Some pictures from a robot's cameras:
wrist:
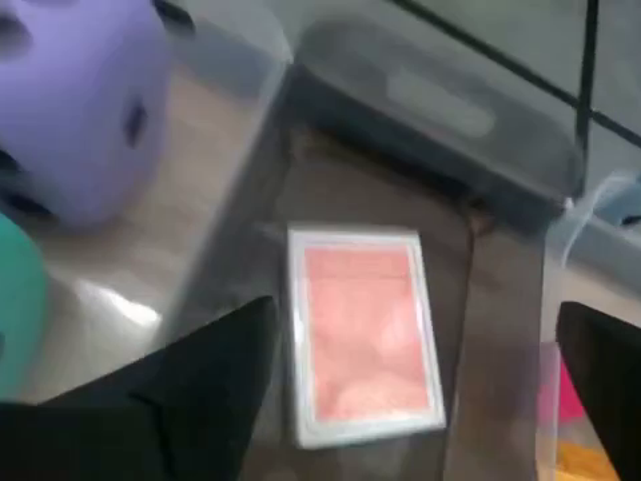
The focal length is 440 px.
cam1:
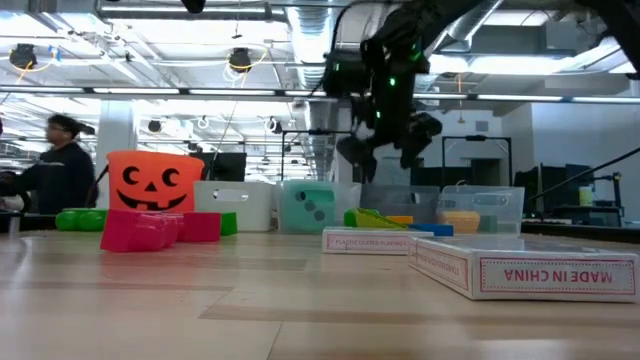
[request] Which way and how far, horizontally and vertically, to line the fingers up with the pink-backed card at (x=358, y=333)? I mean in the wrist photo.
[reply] 20 millimetres to the left, 50 millimetres down
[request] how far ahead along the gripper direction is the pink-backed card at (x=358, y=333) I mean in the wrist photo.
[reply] about 71 millimetres
